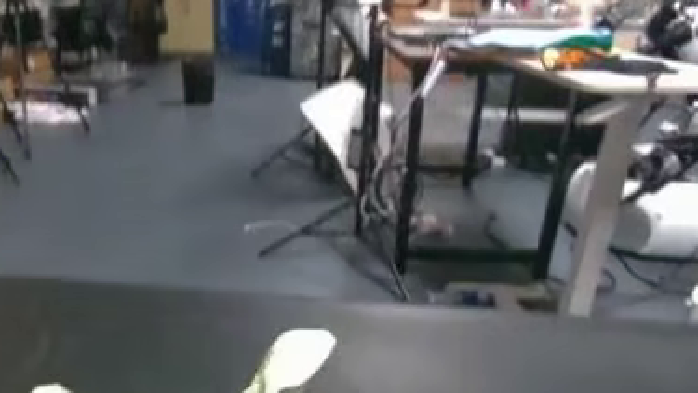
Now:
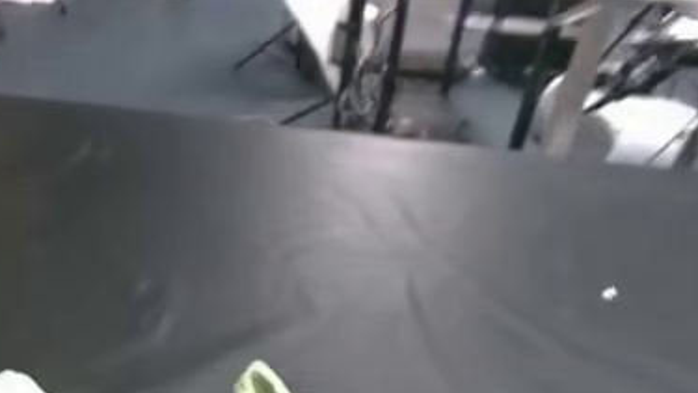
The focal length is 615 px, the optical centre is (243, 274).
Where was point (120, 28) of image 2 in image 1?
[141, 142]
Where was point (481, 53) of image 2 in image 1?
[501, 143]
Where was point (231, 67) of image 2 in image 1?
[251, 173]
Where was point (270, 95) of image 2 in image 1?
[290, 199]
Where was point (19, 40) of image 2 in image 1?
[43, 160]
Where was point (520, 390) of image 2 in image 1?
out of view
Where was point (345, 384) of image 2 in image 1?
out of view
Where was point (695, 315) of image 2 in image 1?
out of view
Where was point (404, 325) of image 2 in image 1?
out of view
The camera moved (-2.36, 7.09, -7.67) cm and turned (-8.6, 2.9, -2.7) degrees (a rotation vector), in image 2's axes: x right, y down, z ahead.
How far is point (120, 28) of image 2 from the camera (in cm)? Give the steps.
Match in image 1: (141, 142)
Lens distortion: small
With the camera's turn undone = (141, 142) rotated by (8.6, -2.9, 2.7) degrees = (112, 34)
Shift in x = 112 − 120 = -8 px, too small to triangulate
Estimated depth ≈ 381.1 cm
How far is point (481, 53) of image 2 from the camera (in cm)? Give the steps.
Match in image 1: (501, 143)
Lens distortion: small
With the camera's turn undone = (501, 143) rotated by (8.6, -2.9, 2.7) degrees = (483, 58)
Shift in y = 58 − 53 = 5 px, too small to triangulate
Estimated depth ≈ 350.0 cm
